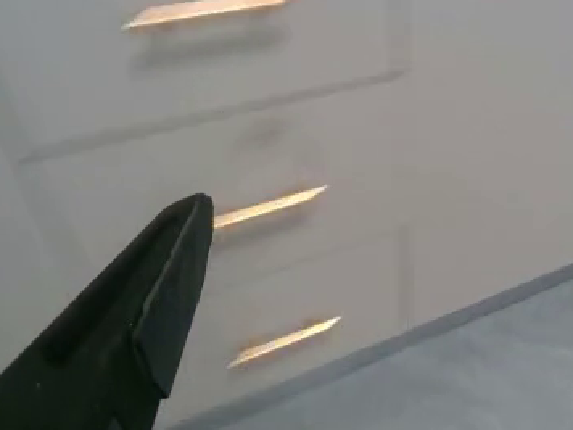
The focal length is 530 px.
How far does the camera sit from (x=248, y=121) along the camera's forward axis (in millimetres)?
591

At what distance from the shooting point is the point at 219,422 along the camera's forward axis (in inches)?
32.73

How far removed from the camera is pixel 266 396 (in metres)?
0.853

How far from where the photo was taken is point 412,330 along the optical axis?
0.907 meters

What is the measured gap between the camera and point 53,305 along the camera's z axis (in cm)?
64.0

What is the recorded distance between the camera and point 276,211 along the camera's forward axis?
67.4cm

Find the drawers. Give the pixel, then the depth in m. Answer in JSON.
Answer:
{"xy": [219, 142], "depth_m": 0.594}

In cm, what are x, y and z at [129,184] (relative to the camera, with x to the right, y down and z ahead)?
(-16.1, -3.2, 58.7)

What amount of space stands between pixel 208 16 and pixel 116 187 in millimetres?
201

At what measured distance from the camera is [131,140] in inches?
22.07

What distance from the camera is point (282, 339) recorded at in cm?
80.5

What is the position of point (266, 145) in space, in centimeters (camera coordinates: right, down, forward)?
(-2.0, -7.9, 61.4)
